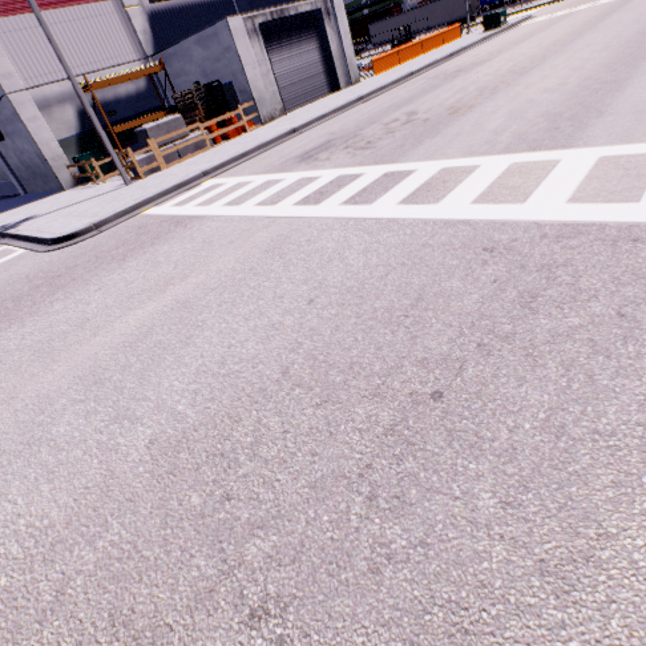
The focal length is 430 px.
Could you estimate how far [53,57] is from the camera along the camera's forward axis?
71.0ft

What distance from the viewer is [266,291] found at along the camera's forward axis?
20.5 feet

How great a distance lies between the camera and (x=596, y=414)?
10.0 feet

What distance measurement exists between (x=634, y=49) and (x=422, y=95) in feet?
23.6

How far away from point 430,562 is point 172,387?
340cm

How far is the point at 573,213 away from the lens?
5.51 m

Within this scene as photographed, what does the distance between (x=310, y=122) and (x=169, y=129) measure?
20.6ft

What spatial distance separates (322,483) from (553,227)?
4.35 metres

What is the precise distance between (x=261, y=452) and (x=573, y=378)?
2631 millimetres

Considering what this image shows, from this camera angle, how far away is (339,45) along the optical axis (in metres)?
25.1

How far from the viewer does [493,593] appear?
7.77ft

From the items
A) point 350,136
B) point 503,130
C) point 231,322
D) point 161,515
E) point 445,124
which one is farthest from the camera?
point 350,136

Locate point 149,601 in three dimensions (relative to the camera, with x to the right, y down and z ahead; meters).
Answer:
(-1.15, 1.85, 2.93)

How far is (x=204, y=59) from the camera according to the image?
22.1 m

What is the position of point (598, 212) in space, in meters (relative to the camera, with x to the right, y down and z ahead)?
(3.54, -1.43, 5.34)

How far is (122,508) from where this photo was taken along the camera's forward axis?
3.66 m

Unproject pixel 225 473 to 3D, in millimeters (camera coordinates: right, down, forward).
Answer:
(-818, 1259, 3638)

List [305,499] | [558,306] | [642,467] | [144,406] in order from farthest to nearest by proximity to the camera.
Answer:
[144,406] > [558,306] > [305,499] > [642,467]

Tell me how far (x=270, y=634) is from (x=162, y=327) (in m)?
4.61

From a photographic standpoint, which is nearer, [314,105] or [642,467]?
[642,467]

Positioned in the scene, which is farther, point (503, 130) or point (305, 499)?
point (503, 130)

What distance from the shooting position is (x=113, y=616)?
292 cm

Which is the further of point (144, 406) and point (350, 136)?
point (350, 136)
